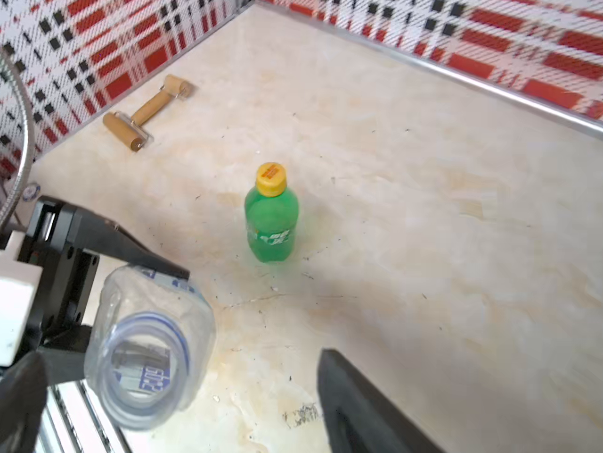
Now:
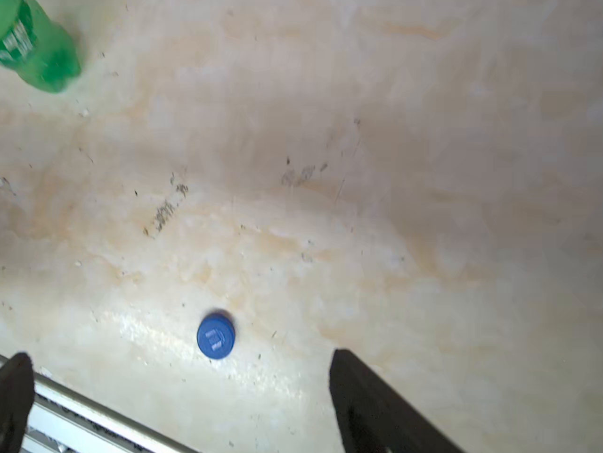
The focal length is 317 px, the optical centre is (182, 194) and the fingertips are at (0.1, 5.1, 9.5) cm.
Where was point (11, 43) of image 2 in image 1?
[274, 236]
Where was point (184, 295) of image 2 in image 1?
out of view
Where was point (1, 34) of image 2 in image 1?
[273, 230]
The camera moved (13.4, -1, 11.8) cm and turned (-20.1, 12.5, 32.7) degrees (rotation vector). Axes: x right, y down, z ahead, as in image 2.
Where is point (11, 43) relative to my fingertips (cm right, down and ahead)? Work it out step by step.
Same point in image 1: (274, 236)
Lens distortion: small
Corrected for the turn = (274, 236) rotated by (20.1, -12.5, -32.7) degrees = (184, 92)
Shift in x = 184 - 11 = 173 px
Pixels from centre = 184 - 182 = 2 px
Depth = (focal length · move right - pixels from centre · move ahead) / shift = (317 · 13.4 - 2 · 11.8) / 173 = (4247.8 - 23.6) / 173 = 4224.2 / 173 = 24.4 cm
Right of the camera ≈ -13.2 cm
Down from the camera ≈ -10.8 cm
Offset = (right, down, depth) - fingertips = (-13.2, -10.8, 24.4) - (0.1, 5.1, 9.5) = (-13.3, -15.9, 14.9) cm
Between the fingers? no
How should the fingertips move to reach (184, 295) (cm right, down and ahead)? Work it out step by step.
Same point in image 1: out of view, so can't triangulate
Depth ≈ 28.5 cm
Right of the camera ≈ 0.1 cm
Down from the camera ≈ 8.5 cm
Offset = (right, down, depth) - fingertips = (0.1, 8.5, 28.5) - (0.1, 5.1, 9.5) = (0.0, 3.4, 19.0) cm
Between the fingers? no
